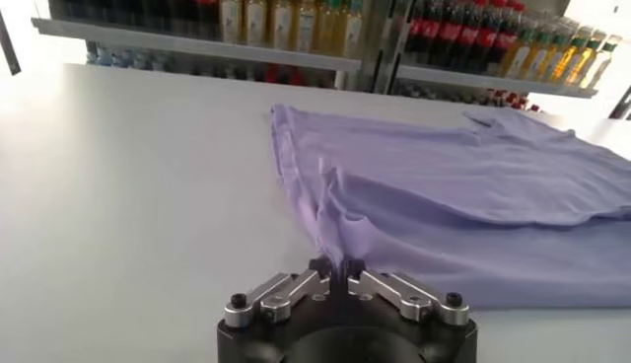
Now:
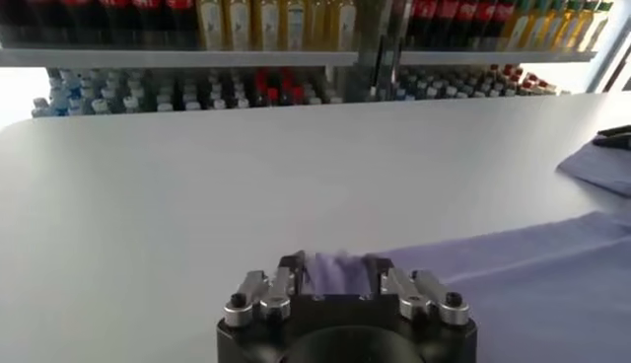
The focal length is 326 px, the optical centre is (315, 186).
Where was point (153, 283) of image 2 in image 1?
[115, 166]
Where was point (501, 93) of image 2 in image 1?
hidden
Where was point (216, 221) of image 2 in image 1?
[175, 141]
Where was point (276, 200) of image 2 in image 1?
[228, 137]
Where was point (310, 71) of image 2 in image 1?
[319, 75]
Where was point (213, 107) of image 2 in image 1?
hidden
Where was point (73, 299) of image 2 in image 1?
[56, 165]
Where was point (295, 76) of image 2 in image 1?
[304, 78]
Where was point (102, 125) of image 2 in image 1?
[111, 73]
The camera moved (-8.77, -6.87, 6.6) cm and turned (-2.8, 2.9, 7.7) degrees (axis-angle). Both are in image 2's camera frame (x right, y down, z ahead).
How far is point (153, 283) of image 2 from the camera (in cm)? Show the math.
Match in image 1: (115, 166)
Lens distortion: small
Corrected for the turn = (115, 166) rotated by (2.8, -2.9, -7.7) degrees = (89, 178)
Parallax in y = 178 − 283 = -105 px
Pixels from centre = 178 − 186 = -8 px
Depth = (focal length × move down − pixels from centre × move ahead) ÷ parallax = (326 × (-6.87) − (-8) × 6.6) ÷ (-105) = (-2239.62 − (-52.8)) ÷ (-105) = -2186.82 ÷ (-105) = 20.8 cm
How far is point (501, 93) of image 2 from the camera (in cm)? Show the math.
Match in image 1: hidden, so can't triangulate
Estimated depth ≈ 124.7 cm
